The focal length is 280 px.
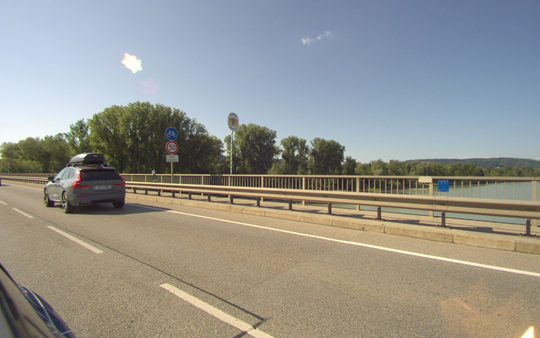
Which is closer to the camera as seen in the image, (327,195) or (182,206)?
(327,195)

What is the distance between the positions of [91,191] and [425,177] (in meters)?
10.1

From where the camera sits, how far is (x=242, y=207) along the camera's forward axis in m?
9.24

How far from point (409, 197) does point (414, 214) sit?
1597 mm

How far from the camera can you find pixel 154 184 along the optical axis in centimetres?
1335

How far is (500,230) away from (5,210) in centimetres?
1527

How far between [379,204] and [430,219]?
1.43m

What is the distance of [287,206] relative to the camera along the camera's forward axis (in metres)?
9.19

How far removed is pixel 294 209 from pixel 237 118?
215 inches

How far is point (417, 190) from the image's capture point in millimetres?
7283

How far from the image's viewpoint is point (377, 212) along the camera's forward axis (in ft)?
25.5

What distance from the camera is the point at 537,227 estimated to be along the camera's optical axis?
5704mm

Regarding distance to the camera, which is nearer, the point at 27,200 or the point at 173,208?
the point at 173,208

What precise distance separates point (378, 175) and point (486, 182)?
7.80ft

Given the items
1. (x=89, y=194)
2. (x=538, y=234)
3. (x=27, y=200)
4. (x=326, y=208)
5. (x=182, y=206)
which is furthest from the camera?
(x=27, y=200)

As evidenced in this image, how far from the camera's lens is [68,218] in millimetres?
8606

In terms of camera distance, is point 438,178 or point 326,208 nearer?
point 438,178

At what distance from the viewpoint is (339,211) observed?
315 inches

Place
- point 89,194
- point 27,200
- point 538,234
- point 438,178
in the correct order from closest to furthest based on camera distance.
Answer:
point 538,234, point 438,178, point 89,194, point 27,200

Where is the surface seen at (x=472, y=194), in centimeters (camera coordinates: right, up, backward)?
(465, -57, -653)

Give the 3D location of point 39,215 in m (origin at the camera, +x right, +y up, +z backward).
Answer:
(-7.55, -1.49, -9.09)

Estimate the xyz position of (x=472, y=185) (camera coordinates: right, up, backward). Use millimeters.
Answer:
(4630, -370, -6509)

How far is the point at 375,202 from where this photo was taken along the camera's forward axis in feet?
21.4
